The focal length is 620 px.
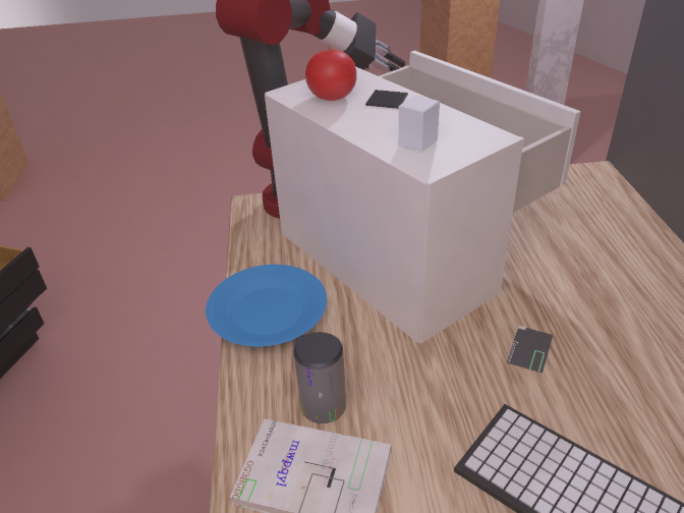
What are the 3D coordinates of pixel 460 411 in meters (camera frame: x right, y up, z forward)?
(0.167, -0.219, 0.876)

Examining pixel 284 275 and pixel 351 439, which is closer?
pixel 351 439

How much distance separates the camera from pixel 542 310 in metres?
1.03

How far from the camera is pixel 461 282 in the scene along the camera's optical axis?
971mm

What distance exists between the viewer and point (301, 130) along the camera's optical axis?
3.289 ft

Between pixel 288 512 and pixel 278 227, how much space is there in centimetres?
62.5

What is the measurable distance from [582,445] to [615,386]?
124mm

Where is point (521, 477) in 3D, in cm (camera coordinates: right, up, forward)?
(22.3, -27.6, 77.3)

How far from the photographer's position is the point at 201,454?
1735 mm

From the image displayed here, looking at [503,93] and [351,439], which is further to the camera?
[503,93]

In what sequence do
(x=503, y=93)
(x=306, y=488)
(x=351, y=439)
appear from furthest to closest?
(x=503, y=93) → (x=351, y=439) → (x=306, y=488)

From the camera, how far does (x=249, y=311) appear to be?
1052mm

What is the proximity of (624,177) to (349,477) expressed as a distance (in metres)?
0.94

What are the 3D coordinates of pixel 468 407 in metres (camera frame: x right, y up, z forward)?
(0.180, -0.215, 0.881)

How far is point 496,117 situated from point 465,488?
62.8 centimetres

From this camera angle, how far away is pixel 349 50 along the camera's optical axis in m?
1.38

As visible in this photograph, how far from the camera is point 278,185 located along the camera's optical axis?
1.16 meters

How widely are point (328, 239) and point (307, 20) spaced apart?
0.52 metres

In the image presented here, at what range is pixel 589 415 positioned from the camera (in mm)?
862

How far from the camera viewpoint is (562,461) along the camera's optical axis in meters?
0.79

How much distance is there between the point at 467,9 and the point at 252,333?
1404 millimetres

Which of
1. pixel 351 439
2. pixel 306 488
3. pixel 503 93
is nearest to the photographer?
pixel 306 488
